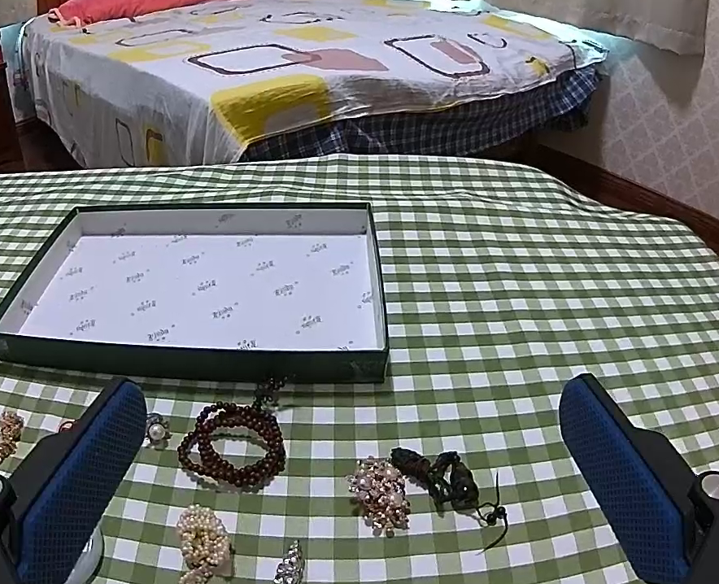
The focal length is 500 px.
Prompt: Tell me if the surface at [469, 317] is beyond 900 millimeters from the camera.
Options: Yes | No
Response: No

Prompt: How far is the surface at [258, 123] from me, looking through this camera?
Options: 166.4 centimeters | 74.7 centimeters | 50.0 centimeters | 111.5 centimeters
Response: 74.7 centimeters

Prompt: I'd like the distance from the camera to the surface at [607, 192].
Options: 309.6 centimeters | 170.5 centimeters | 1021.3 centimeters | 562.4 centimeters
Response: 170.5 centimeters

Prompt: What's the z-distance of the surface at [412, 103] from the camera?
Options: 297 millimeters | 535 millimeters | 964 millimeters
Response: 964 millimeters

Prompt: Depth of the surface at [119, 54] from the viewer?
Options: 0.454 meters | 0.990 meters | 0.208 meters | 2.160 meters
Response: 0.990 meters

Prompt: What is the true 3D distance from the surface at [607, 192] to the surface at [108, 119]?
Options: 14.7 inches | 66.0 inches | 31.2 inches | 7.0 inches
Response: 66.0 inches

